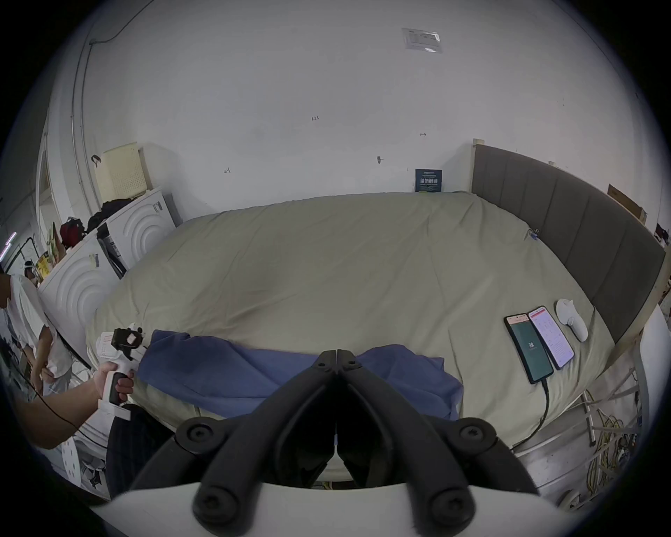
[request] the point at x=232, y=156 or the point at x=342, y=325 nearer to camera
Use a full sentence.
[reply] Comparing how far the point at x=232, y=156 and the point at x=342, y=325 are from the camera, the nearer is the point at x=342, y=325.
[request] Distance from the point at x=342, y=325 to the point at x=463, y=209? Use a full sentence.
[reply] The point at x=463, y=209 and the point at x=342, y=325 sit about 75.4 centimetres from each other.
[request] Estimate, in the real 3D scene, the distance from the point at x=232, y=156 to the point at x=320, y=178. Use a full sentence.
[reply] The point at x=232, y=156 and the point at x=320, y=178 sit about 60.8 centimetres from each other.
